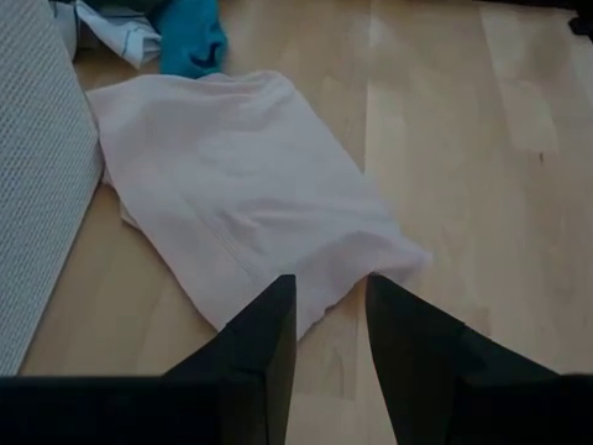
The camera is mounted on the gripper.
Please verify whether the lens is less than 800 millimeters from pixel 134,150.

Yes.

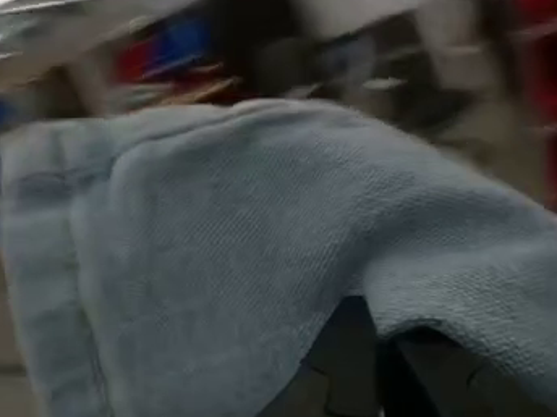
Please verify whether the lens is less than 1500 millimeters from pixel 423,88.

No.

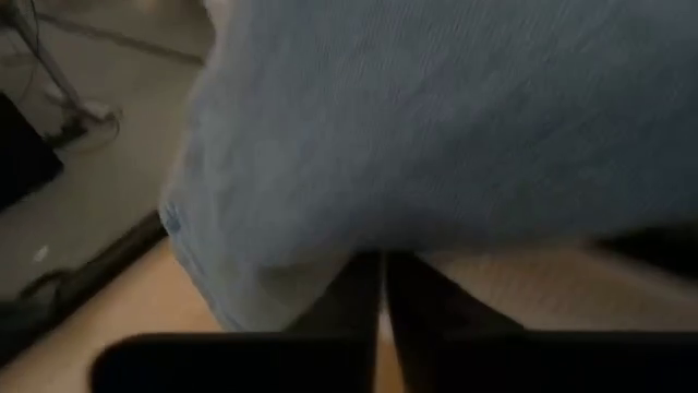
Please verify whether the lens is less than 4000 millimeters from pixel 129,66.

Yes.

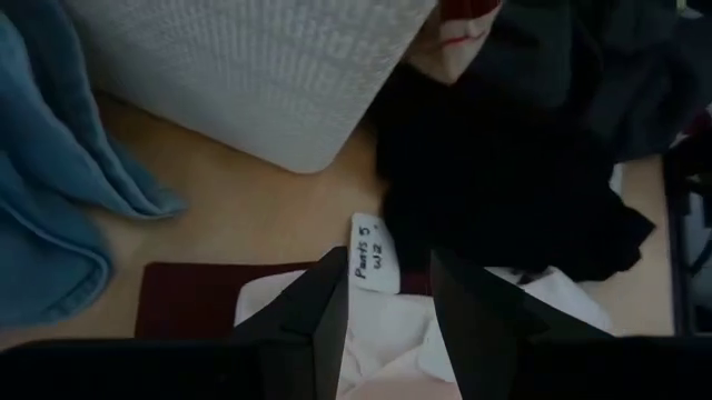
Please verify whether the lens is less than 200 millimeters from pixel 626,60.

No.

